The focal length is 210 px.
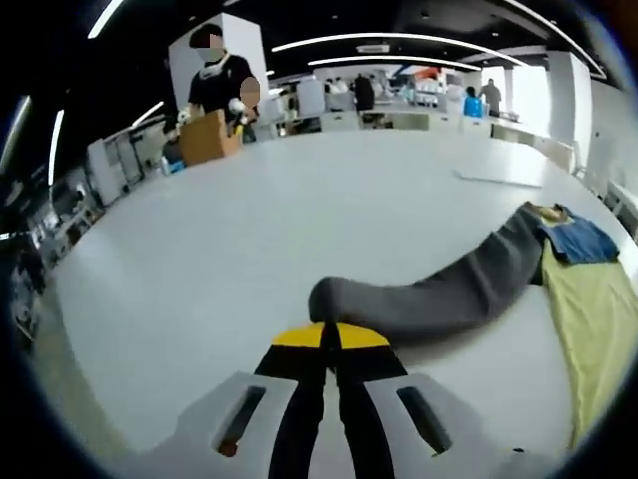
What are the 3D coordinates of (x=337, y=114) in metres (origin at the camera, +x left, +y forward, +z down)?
(-0.189, 2.015, -1.353)

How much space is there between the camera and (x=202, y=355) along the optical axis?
178 millimetres

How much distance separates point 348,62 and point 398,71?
145.6 cm

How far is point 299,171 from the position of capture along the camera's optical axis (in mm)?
530

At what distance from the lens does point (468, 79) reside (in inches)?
130.79

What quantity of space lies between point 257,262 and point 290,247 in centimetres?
5.1

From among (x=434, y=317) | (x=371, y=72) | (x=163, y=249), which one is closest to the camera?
(x=434, y=317)

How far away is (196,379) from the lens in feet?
0.50

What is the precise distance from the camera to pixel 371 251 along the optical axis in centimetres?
26.0

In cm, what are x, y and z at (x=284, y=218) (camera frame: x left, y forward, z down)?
(5.9, 36.0, -3.6)

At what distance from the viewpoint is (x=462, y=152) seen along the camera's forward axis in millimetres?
525

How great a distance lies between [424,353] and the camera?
0.493 feet

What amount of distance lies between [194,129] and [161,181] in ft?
1.13

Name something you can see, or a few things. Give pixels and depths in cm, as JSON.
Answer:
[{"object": "white table", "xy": [249, 229], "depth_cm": 35.4}, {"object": "cardboard box", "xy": [206, 137], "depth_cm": 81.0}]

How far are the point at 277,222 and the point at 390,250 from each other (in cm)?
19.2

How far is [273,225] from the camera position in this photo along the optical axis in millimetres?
348

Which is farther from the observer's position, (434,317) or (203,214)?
(203,214)

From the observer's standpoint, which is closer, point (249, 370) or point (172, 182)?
point (249, 370)
